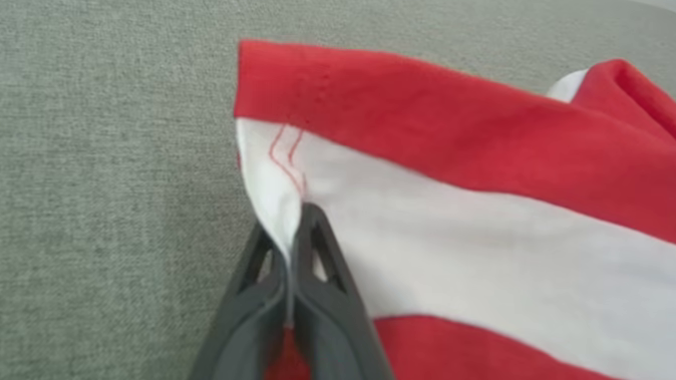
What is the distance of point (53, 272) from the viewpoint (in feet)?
0.36

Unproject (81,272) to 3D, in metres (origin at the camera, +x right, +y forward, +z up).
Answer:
(-0.062, 0.113, -0.020)

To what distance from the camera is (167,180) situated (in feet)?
0.46

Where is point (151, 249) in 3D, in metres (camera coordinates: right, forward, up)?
(-0.049, 0.124, -0.016)

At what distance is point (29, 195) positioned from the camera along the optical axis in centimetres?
11.9

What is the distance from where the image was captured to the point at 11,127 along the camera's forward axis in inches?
5.08

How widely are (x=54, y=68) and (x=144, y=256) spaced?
0.08 m

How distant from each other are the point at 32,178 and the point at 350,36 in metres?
0.16

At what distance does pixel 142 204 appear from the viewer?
131mm

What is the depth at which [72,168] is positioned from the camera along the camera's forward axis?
12.9 cm

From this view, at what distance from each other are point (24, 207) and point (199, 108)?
0.07m

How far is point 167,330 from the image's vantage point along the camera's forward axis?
114 millimetres

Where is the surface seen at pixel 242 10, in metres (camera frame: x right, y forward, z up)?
(-0.045, 0.221, 0.083)

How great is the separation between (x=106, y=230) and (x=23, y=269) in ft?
0.07

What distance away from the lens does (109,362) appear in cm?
10.5

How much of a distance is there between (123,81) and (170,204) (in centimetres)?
5.3

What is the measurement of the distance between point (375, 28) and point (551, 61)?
0.11 meters

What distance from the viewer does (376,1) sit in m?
0.28
